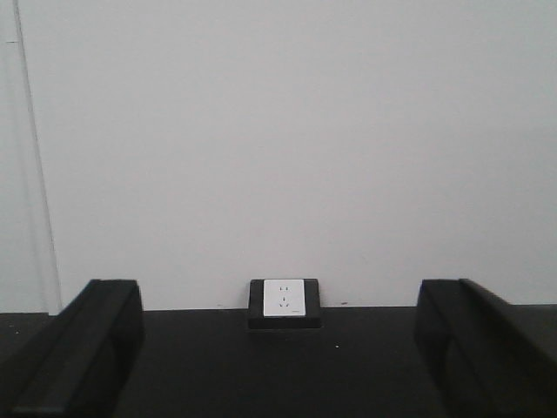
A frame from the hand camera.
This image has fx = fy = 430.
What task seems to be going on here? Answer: No clear task is visible, as the gripper is just facing a mostly bare table and a pale wall.
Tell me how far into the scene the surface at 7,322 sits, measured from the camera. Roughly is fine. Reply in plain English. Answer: It's roughly 921 millimeters from the lens.
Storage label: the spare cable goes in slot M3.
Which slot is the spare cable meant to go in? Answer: Slot M3
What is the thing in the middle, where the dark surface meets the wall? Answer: A black box with a white power outlet
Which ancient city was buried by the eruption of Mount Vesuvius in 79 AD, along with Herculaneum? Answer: Pompeii was buried by that eruption.
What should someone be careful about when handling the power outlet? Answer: Keep it dry, don't poke the slots
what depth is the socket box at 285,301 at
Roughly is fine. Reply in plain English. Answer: It's about 876 millimeters away.
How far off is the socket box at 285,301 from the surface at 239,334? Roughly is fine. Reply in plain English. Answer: It's about 110 millimeters.
